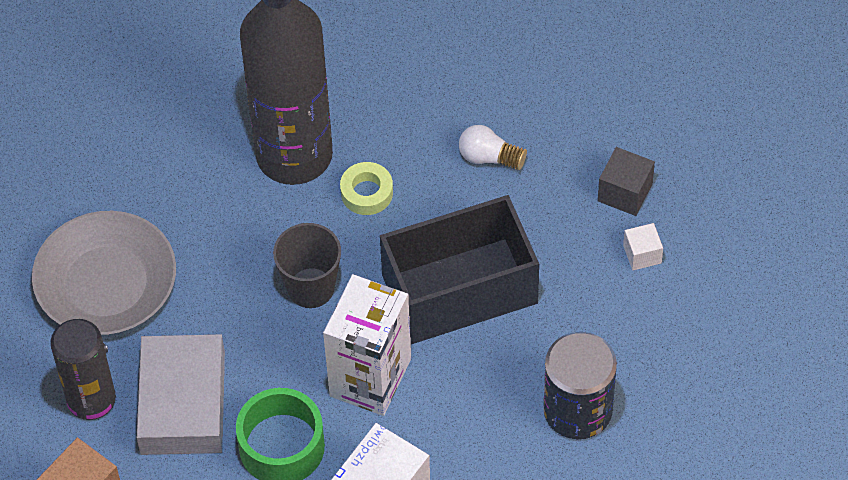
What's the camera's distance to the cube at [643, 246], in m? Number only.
2.93
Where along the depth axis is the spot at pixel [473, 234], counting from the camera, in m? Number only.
2.94
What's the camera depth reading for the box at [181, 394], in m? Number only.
2.84
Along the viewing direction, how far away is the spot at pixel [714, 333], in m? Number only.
2.91
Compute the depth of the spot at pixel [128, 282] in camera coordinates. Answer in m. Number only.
2.95
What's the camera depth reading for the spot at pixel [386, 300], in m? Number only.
2.78
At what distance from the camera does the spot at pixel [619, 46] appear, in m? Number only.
3.11
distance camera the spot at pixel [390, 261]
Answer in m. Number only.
2.87
